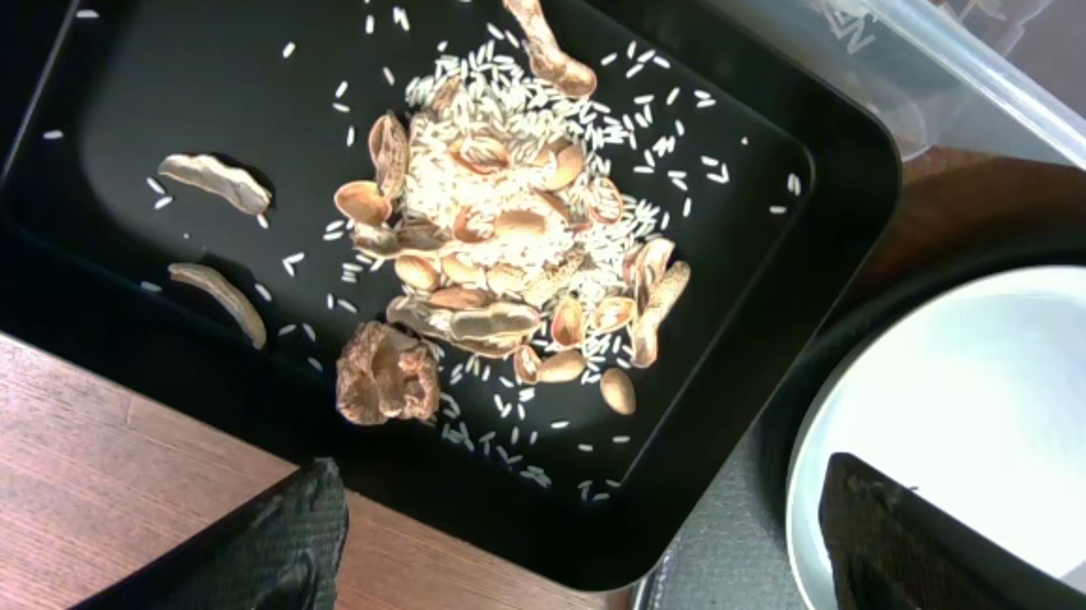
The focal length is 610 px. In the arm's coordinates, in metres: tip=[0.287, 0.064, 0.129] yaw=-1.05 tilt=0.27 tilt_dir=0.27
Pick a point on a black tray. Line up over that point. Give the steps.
Black tray: at (167, 81)
Where the gripper would land: (561, 297)
Error right in the image ~ -0.131 m
Error up in the image ~ 0.075 m
Image right, in the arm's axes = (cos(yaw), sin(yaw)) = (cos(-1.05), sin(-1.05)) = (0.498, -0.867)
Image up, in the arm's axes = (-sin(yaw), cos(yaw)) = (0.867, 0.498)
Move = error right * image right + error up * image up = -0.131 * (0.498, -0.867) + 0.075 * (0.867, 0.498) = (0.000, 0.151) m
Target = tip + move = (0.287, 0.064) + (0.000, 0.151) = (0.287, 0.215) m
Distance to move = sqrt(0.000**2 + 0.151**2) = 0.151 m
Already lined up (within 0.02 m)? 0.151 >= 0.02, so no
